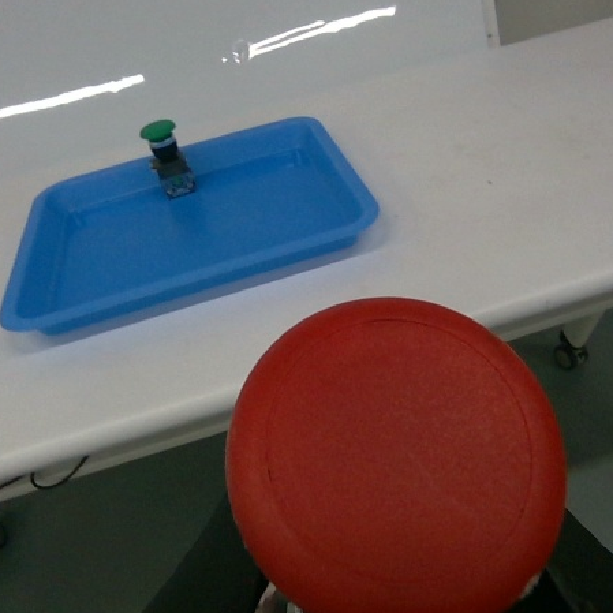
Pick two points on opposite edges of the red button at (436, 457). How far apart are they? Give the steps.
Actual span ≈ 4.0 cm
Edges: (225, 457), (564, 457)
Apparent span = 564 − 225 = 339 px
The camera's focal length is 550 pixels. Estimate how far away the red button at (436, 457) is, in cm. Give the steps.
Depth = focal length × actual span ÷ apparent span = 550 × 4.0 ÷ 339 = 6.5 cm
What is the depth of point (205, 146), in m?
0.621
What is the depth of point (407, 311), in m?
0.069
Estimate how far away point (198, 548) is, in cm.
6.9
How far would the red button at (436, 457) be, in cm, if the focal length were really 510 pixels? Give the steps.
Depth = focal length × actual span ÷ apparent span = 510 × 4.0 ÷ 339 = 6.0 cm
